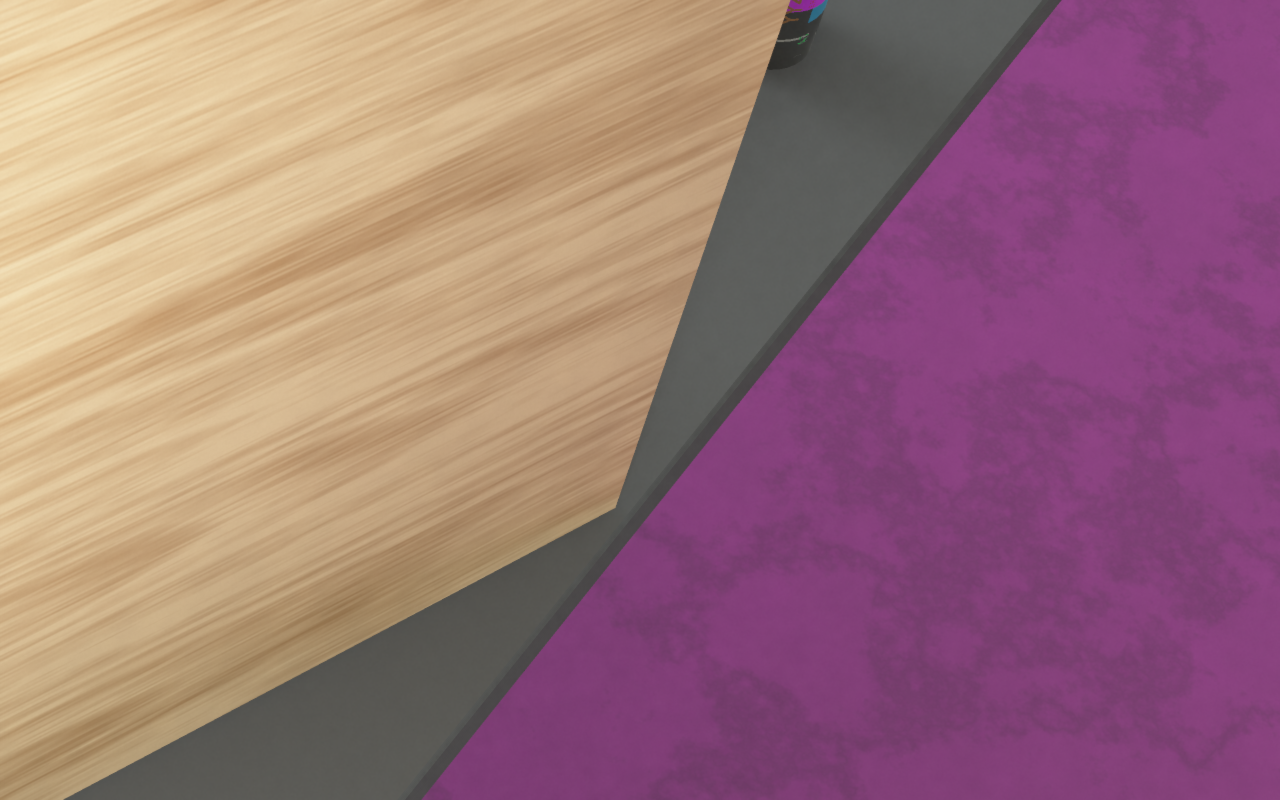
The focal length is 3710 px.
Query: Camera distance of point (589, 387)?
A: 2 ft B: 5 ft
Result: B
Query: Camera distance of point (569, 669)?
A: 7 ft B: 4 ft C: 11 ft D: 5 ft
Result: A
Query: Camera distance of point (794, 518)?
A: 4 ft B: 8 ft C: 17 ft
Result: B
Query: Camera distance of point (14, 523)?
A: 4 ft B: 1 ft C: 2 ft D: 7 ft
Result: A
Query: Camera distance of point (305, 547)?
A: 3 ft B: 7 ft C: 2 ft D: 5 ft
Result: D
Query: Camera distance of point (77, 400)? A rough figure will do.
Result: 4 ft
